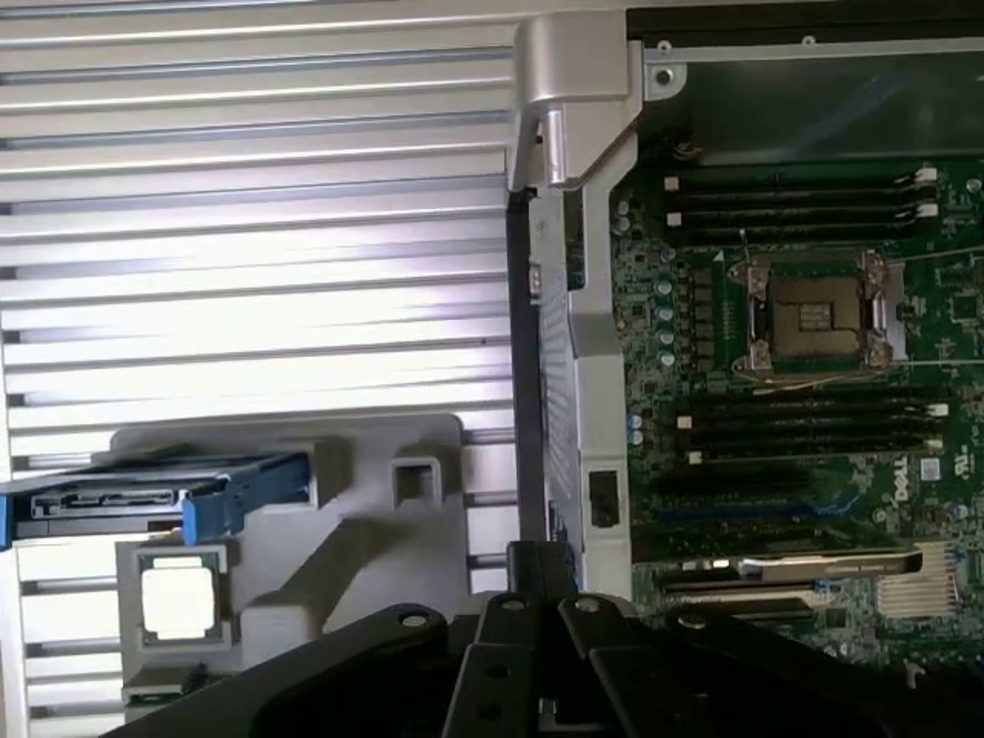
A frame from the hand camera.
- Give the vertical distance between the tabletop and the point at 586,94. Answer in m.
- 0.164 m.
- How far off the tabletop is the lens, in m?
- 0.372 m.
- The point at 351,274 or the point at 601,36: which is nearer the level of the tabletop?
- The point at 351,274.
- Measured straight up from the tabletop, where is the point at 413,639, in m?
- 0.277 m.
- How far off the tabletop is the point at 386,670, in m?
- 0.280 m.
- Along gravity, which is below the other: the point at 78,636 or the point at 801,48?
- The point at 78,636.
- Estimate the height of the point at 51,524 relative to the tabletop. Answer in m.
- 0.153 m.
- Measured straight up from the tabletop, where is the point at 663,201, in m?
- 0.016 m.
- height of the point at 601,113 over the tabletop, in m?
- 0.162 m.
